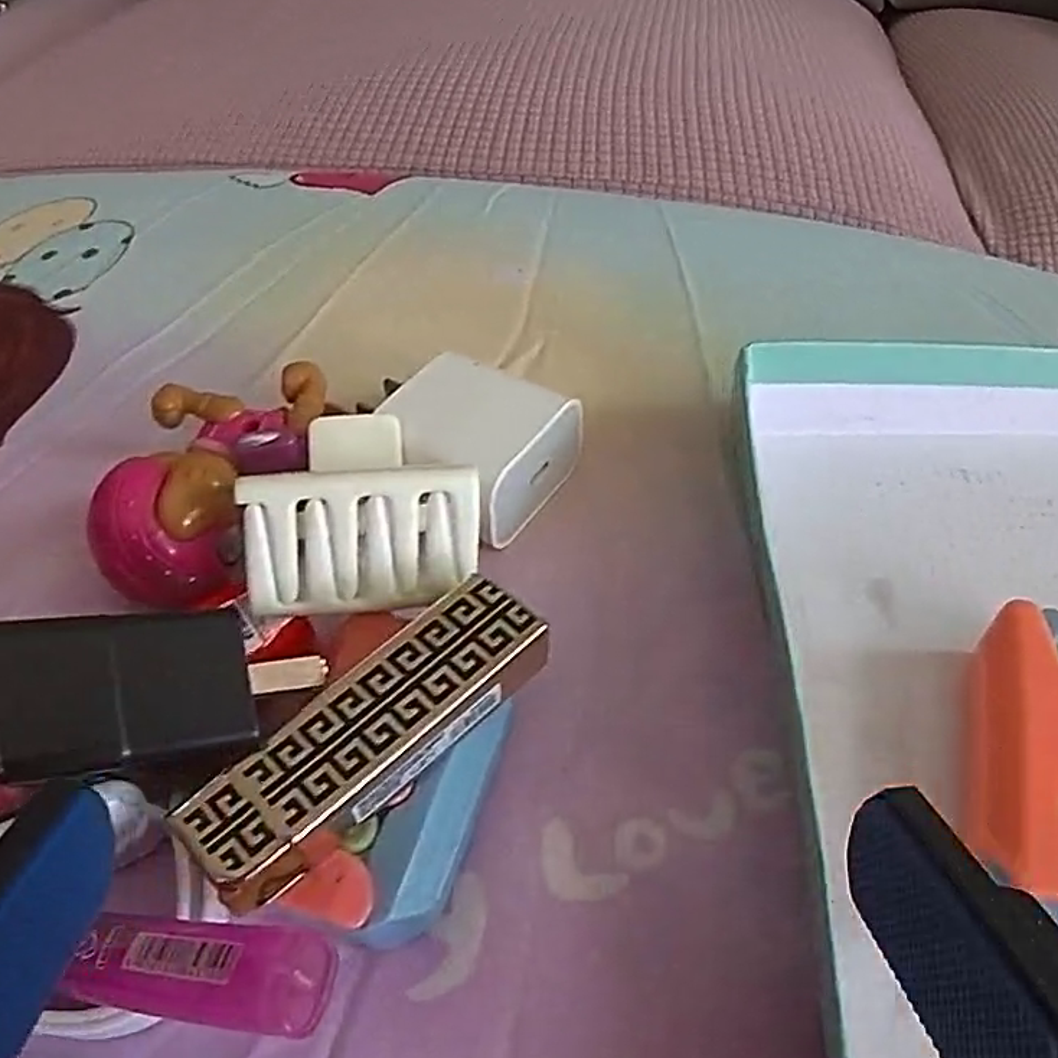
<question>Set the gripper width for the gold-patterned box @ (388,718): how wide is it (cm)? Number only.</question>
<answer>2.3</answer>
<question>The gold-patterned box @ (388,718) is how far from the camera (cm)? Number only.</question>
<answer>15.9</answer>
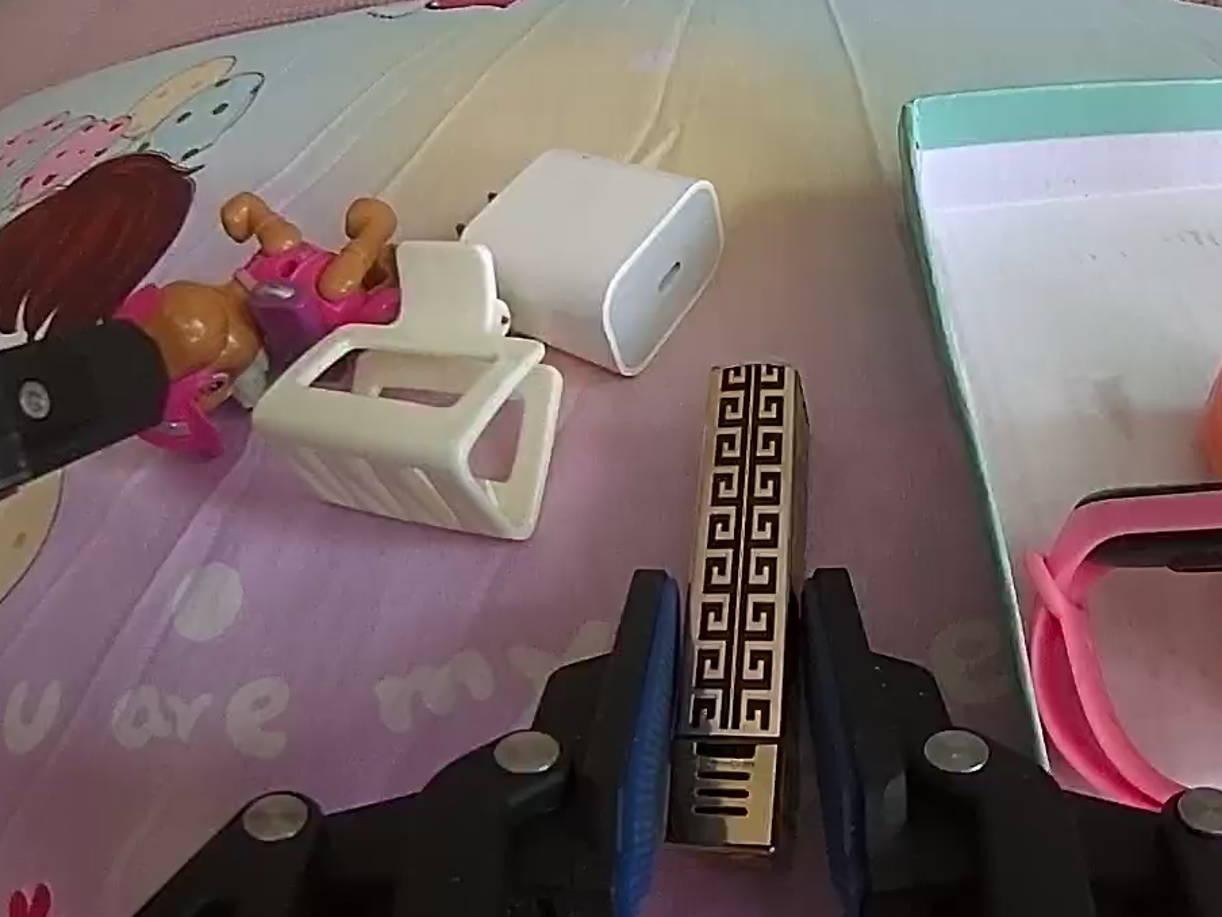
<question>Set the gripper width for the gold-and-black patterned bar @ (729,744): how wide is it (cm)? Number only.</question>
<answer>1.5</answer>
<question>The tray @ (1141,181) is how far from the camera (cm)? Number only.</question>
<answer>17.7</answer>
